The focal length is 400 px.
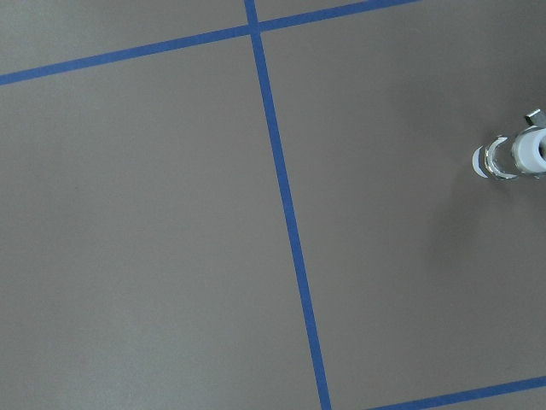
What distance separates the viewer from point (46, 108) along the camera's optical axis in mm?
403

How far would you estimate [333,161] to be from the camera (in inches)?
15.68

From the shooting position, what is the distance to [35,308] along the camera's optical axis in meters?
0.407

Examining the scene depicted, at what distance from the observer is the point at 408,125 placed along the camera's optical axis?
1.300 feet

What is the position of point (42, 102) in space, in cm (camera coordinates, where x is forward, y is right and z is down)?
(40.3, -23.5, -10.7)

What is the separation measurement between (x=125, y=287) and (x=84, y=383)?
11.0cm

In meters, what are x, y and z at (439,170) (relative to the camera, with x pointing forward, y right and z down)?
(0.396, 0.167, -0.036)

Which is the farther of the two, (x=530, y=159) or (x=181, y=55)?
(x=181, y=55)

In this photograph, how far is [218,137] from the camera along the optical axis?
1.312 feet

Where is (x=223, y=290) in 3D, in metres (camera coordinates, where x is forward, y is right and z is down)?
(0.403, -0.050, 0.086)

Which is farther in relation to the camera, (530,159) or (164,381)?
(164,381)

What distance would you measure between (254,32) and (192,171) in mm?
152

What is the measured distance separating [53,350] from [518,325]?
0.475 m

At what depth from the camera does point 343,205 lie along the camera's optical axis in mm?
399

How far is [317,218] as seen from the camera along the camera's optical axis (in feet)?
1.311

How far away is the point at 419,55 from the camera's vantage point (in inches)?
15.54

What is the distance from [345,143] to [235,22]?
6.45 inches

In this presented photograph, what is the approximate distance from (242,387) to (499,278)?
0.925 ft

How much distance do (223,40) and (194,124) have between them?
89 millimetres

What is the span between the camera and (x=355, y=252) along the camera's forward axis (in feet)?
1.311
